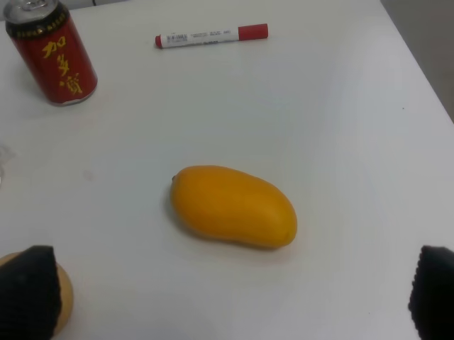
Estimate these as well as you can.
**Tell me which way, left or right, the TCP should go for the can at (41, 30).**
left

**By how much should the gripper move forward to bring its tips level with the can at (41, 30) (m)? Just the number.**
0.348

